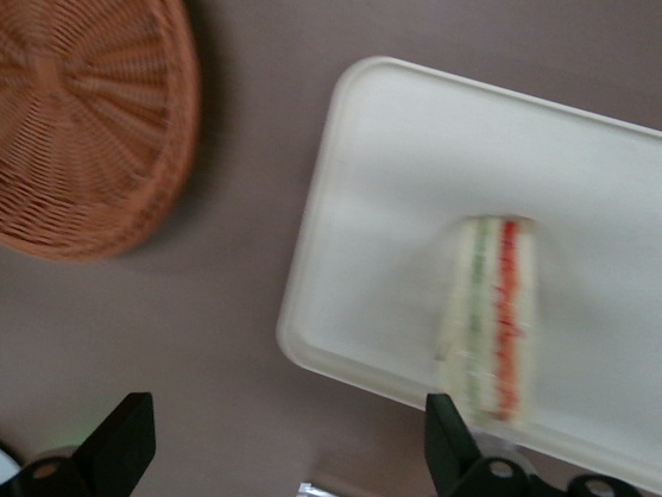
Point to any tray, then give the depth in cm. Write 'missing' for anything that's not in the picture. Answer: x=396, y=151, 34 cm
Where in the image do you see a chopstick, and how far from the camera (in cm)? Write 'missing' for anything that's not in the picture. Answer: missing
What's the spatial distance between the spot at pixel x=38, y=71 and the spot at pixel x=93, y=325? Use cm. No need to be exact. Answer: 24
Distance of the spot at pixel x=268, y=431 relative to the spot at pixel x=359, y=477? Use cm. No need to be exact. Answer: 10
